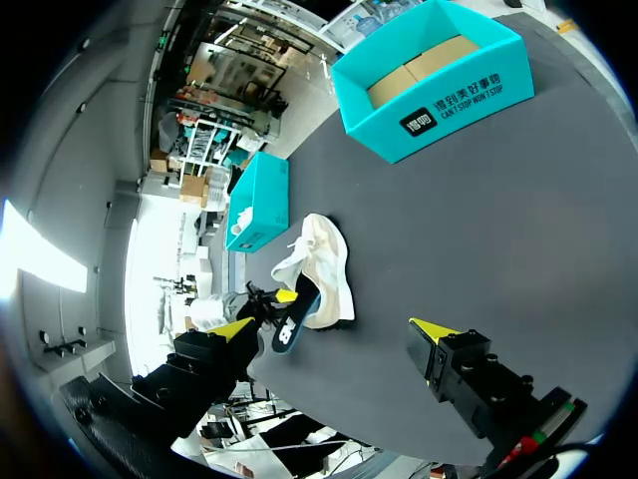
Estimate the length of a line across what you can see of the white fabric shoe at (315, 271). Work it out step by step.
Actual size ≈ 15.9 cm
Edges: (272, 276), (344, 268)
Size in the image = sqrt((344 - 272)^2 + (276 - 268)^2) = 72 px
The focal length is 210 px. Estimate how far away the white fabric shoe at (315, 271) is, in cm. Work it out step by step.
Distance from the camera = focal length * actual size / size in the image = 210 * 15.9 / 72 = 46.4 cm
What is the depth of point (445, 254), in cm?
31.7
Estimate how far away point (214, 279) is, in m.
1.768
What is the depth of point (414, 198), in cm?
37.3
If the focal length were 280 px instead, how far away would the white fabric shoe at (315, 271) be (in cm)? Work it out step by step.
Distance from the camera = focal length * actual size / size in the image = 280 * 15.9 / 72 = 61.8 cm
